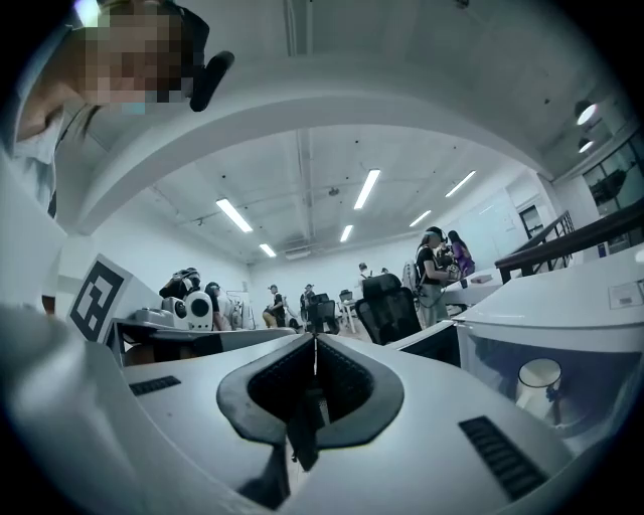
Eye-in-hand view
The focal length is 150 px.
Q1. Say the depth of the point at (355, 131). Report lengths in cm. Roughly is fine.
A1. Roughly 219 cm

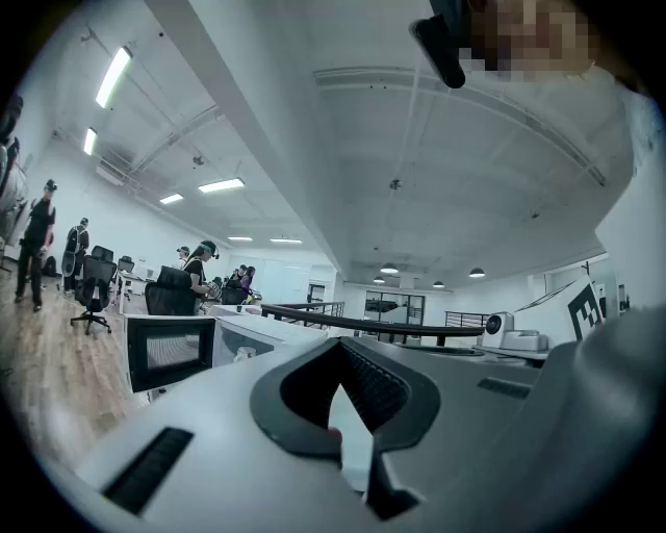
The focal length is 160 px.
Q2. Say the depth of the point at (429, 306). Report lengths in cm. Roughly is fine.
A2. Roughly 613 cm

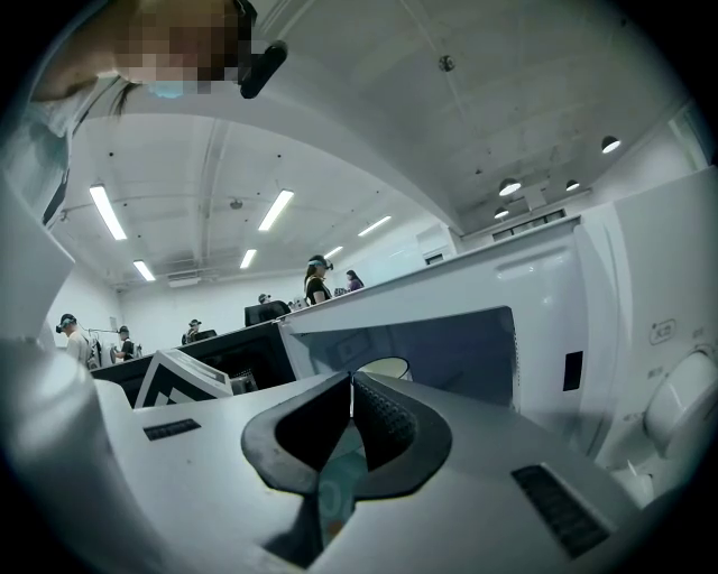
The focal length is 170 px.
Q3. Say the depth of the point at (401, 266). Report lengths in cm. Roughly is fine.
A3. Roughly 521 cm

